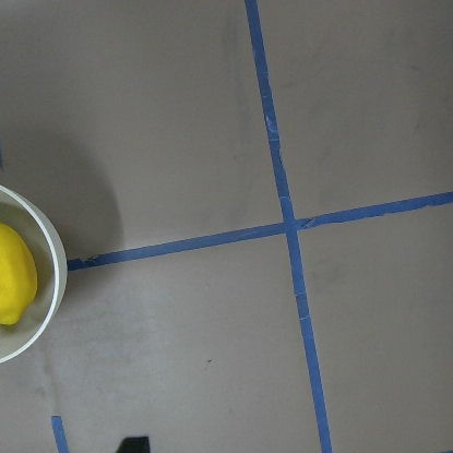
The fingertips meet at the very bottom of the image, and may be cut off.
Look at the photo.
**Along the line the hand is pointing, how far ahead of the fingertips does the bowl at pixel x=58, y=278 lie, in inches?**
Around 9.2 in

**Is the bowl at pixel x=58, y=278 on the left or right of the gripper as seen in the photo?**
Left

